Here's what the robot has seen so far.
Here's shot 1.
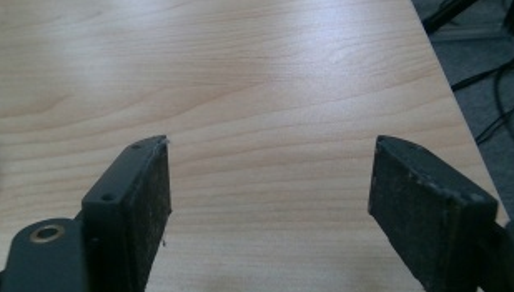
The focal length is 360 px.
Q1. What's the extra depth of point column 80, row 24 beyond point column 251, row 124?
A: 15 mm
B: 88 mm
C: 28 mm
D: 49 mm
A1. B

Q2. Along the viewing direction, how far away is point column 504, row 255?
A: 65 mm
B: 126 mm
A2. A

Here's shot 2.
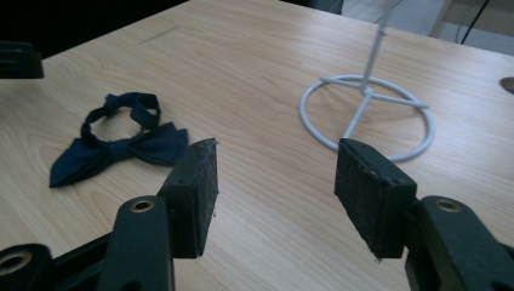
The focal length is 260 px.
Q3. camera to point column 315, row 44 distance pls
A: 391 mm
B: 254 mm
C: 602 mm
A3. A

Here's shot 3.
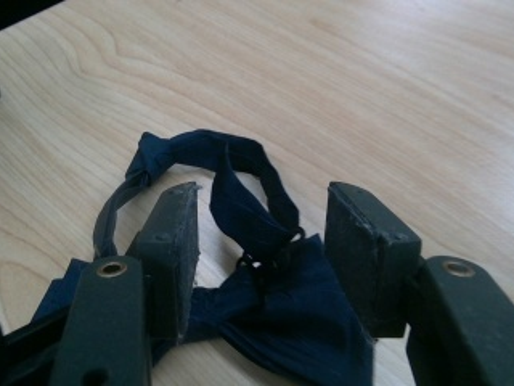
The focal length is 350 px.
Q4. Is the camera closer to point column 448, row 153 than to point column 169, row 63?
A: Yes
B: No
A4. A

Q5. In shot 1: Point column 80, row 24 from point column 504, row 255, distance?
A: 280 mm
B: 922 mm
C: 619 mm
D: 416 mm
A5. A

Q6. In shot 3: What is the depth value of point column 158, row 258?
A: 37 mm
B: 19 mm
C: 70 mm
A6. C

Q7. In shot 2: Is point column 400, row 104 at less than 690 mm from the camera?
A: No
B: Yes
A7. B

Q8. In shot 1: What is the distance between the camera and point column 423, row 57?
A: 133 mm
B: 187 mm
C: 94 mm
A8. B

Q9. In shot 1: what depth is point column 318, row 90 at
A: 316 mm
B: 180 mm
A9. B

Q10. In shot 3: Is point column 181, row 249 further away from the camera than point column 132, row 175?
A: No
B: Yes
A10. A

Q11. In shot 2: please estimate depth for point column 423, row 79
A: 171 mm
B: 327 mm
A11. B

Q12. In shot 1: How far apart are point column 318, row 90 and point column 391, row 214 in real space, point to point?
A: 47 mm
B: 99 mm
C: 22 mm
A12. B

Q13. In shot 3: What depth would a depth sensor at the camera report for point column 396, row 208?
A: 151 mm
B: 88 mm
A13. A

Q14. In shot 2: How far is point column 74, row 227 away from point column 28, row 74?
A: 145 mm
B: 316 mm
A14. A

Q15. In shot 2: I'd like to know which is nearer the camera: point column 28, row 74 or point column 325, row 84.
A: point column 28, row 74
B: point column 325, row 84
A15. A

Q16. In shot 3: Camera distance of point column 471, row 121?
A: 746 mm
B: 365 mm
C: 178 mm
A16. C

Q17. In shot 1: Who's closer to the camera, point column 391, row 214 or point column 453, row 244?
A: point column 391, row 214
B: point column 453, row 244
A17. B

